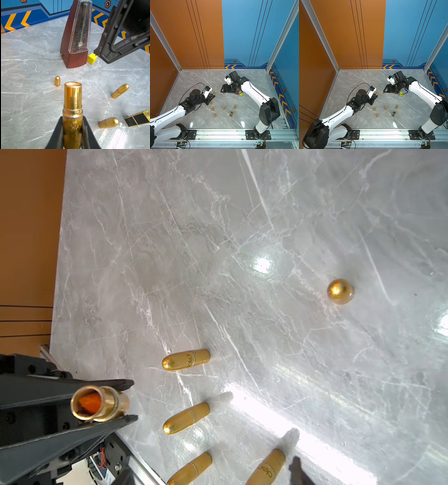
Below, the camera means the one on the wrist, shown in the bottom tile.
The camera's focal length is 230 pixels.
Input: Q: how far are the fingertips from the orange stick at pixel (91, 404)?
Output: 0.075 metres.
